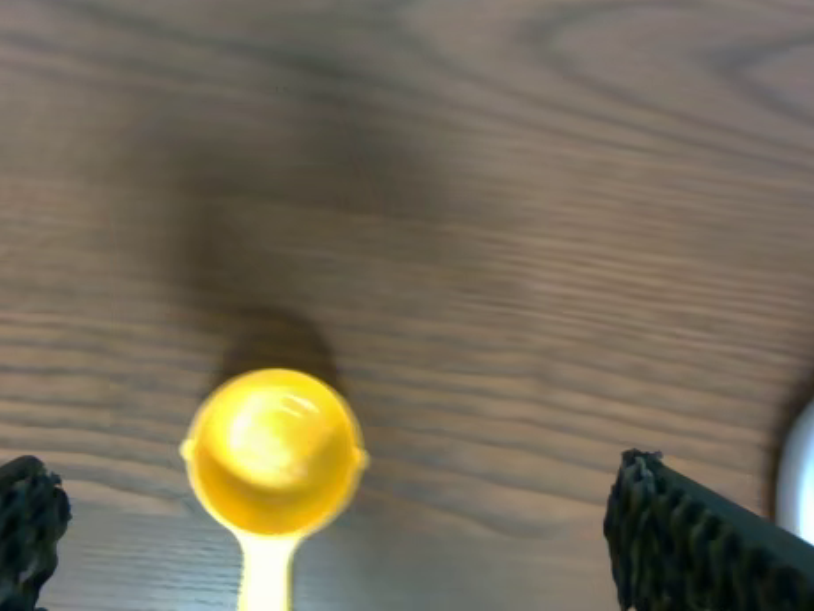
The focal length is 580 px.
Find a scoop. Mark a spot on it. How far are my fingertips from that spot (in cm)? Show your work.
Where the fingertips would meet: pixel (336, 495), depth: about 9.5 cm
Scoop: pixel (275, 457), depth: about 23.9 cm
Forward = object depth - fingertip depth = 23.9 - 9.5 = 14.4 cm
Right of the fingertips: about -2.7 cm
Down from the fingertips: about 3.5 cm
Total distance = sqrt(forward^2 + right^2 + down^2) = sqrt(14.4^2 + (-2.7)^2 + 3.5^2) = 15.1 cm
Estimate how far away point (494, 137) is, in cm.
28.9
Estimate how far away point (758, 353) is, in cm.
27.9
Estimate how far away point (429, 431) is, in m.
0.256
